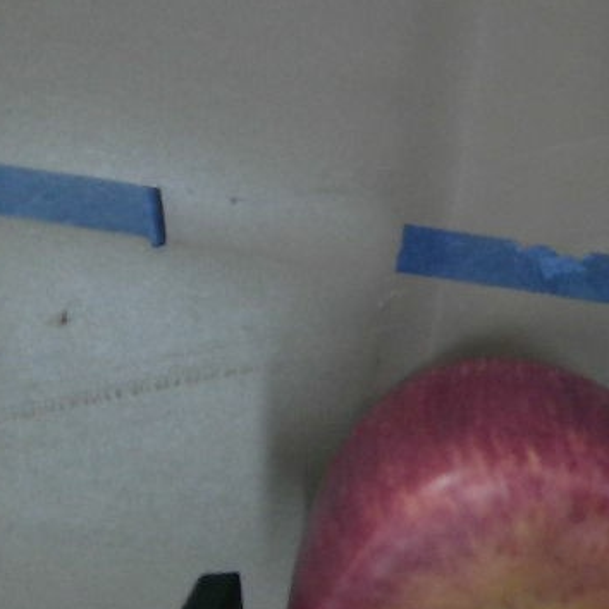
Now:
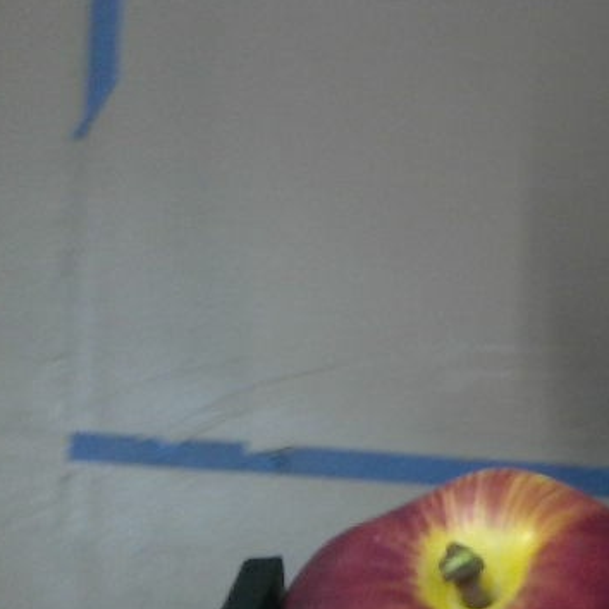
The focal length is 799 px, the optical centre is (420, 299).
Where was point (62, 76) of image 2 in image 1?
out of view
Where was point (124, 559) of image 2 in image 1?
hidden
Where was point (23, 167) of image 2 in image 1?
out of view
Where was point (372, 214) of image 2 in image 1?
out of view
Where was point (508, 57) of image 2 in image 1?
out of view
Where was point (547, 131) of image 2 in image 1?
out of view
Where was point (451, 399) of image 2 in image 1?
out of view
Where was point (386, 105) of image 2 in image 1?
out of view
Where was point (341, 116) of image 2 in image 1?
out of view
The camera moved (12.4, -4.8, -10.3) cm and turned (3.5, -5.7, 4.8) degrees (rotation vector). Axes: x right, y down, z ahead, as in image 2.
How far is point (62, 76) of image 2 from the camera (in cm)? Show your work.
Match in image 1: out of view, so can't triangulate
Estimated depth ≈ 25.0 cm
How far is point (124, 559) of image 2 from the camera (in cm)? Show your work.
Match in image 1: hidden, so can't triangulate
Estimated depth ≈ 26.6 cm
